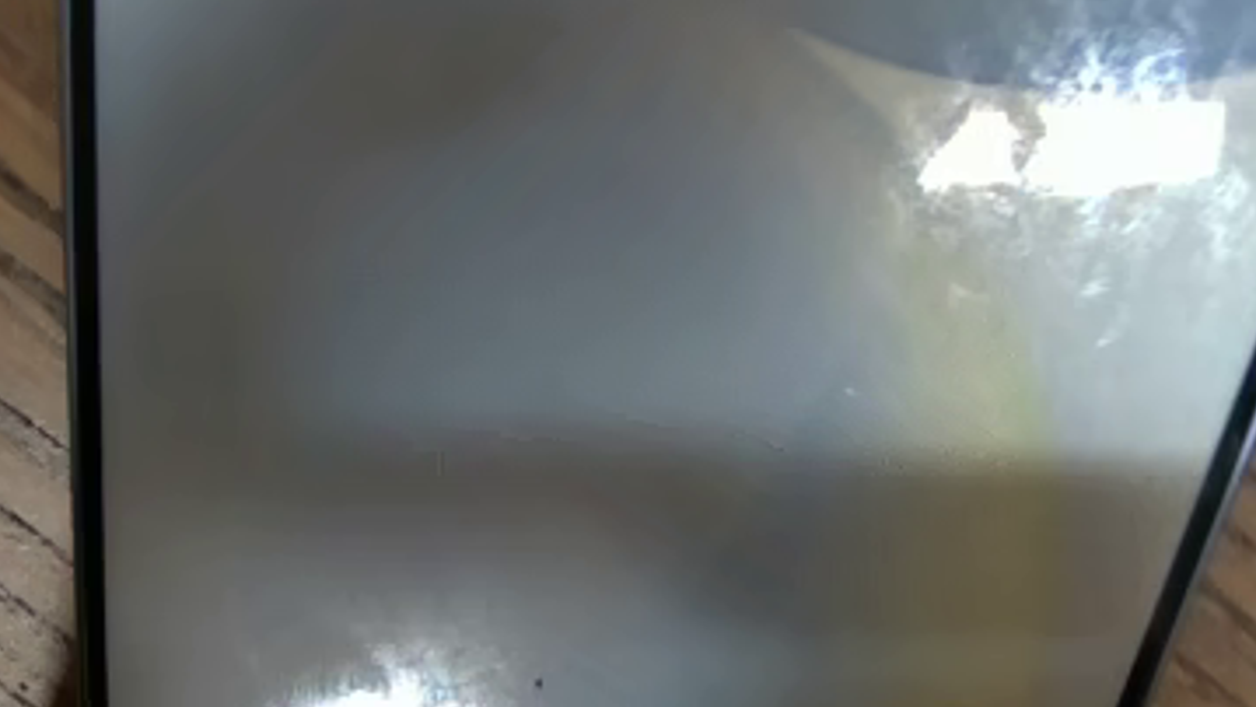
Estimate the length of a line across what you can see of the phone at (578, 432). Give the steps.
True size ≈ 8.5 cm
Endpoints: (78, 432), (1254, 432)
Apparent size = 1254 - 78 = 1176 px
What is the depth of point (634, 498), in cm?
8.2
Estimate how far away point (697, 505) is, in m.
0.082
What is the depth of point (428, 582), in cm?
8.4
